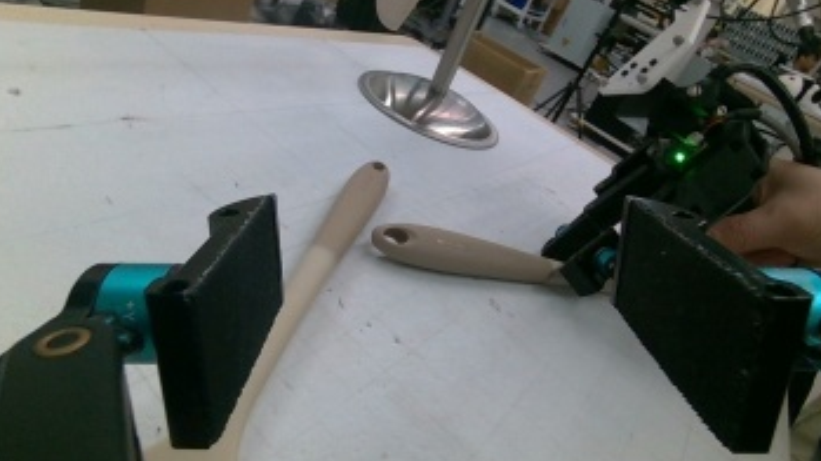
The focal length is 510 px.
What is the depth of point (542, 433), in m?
0.220
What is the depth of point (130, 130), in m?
0.284
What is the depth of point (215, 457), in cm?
15.6
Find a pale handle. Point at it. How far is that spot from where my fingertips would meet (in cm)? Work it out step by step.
Where the fingertips would meet: pixel (443, 240), depth: about 11.4 cm
Pale handle: pixel (426, 248), depth: about 27.7 cm
Ahead = object depth - fingertip depth = 27.7 - 11.4 = 16.3 cm
Right of the fingertips: about 0.5 cm
Down from the fingertips: about 1.5 cm
Distance = sqrt(ahead^2 + right^2 + down^2) = sqrt(16.3^2 + 0.5^2 + 1.5^2) = 16.4 cm
